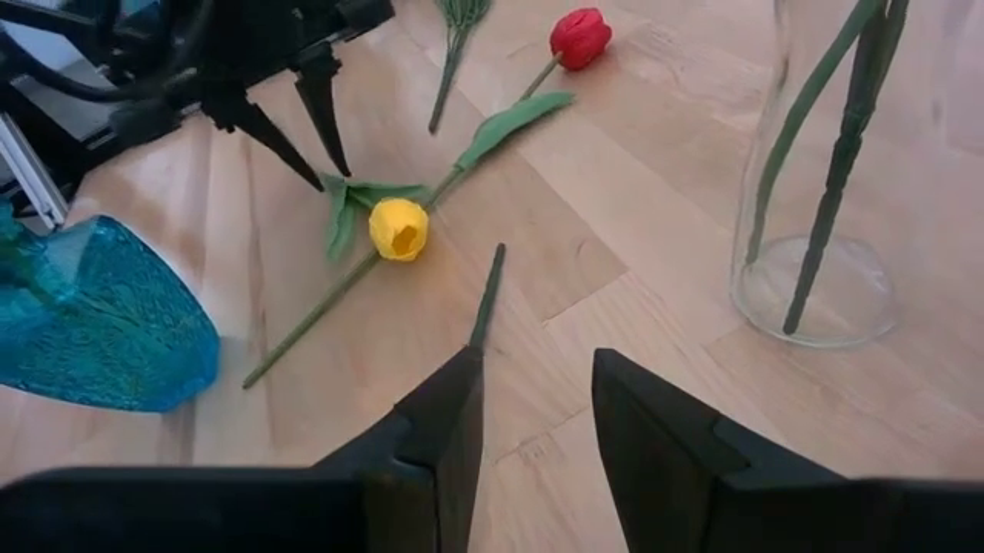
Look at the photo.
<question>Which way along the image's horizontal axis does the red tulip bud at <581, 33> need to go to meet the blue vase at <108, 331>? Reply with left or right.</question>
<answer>left</answer>
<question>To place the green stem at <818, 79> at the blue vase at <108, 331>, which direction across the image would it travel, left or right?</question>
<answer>left</answer>
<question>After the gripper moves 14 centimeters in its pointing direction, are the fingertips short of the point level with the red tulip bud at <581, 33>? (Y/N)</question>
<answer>Y</answer>
